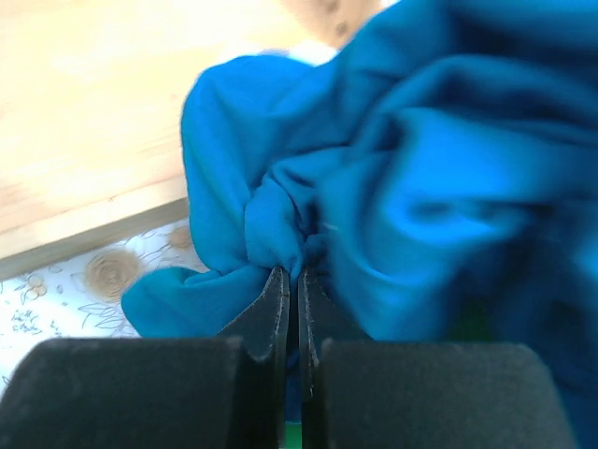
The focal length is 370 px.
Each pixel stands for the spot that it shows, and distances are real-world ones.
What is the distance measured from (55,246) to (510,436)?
0.861ft

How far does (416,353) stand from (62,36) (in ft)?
1.20

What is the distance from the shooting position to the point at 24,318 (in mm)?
252

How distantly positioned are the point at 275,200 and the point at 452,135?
6.7 cm

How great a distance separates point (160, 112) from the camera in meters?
0.29

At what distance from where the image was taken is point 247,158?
0.15 meters

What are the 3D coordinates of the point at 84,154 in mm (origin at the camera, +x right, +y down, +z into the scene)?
(-163, -56, 276)

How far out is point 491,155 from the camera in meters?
0.10

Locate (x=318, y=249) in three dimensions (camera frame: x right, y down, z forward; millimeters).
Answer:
(7, 8, 136)

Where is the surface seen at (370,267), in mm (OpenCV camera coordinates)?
(20, 11, 105)

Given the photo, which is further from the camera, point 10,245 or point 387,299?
point 10,245

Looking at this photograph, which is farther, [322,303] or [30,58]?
[30,58]

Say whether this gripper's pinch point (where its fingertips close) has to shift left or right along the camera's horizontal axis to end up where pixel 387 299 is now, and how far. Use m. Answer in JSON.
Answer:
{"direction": "right", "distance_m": 0.027}

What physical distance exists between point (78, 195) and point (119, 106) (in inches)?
3.05

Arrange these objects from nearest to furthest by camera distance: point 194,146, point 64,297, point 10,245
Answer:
point 194,146, point 10,245, point 64,297

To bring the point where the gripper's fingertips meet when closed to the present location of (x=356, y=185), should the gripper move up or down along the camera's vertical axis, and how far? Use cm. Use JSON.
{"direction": "up", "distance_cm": 3.2}

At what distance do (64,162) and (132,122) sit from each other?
58mm

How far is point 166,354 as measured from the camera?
3.3 cm

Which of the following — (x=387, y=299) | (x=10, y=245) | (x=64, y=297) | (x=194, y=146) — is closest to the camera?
(x=387, y=299)

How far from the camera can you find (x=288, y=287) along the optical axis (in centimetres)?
11.9

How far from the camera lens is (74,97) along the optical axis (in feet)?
0.93

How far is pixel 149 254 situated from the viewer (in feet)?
0.91

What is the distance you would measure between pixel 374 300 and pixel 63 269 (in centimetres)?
24.9

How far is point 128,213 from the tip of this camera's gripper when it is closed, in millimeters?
138

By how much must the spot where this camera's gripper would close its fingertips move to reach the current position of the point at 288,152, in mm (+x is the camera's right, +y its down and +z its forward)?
(-3, -51, 3)

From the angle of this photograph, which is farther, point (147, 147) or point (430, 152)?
point (147, 147)

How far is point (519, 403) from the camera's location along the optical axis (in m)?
0.03
